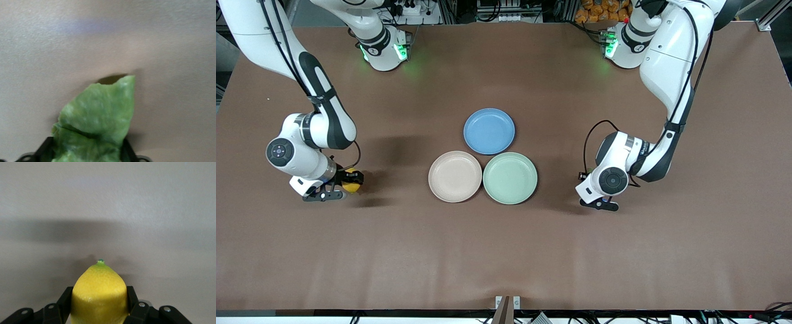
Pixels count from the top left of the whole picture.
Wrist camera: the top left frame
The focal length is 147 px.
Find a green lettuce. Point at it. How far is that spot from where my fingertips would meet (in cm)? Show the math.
Where the fingertips would meet: pixel (87, 147), depth ≈ 16.4 cm
Green lettuce: pixel (96, 120), depth ≈ 11.7 cm
Ahead = object depth - fingertip depth = 11.7 - 16.4 = -4.7 cm
Right of the fingertips ≈ 1.1 cm
Down from the fingertips ≈ -4.0 cm
Total distance = sqrt(ahead^2 + right^2 + down^2) = sqrt((-4.7)^2 + 1.1^2 + (-4.0)^2) = 6.3 cm
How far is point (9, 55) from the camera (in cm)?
11.8
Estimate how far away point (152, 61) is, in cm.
10.6
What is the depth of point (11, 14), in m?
0.104
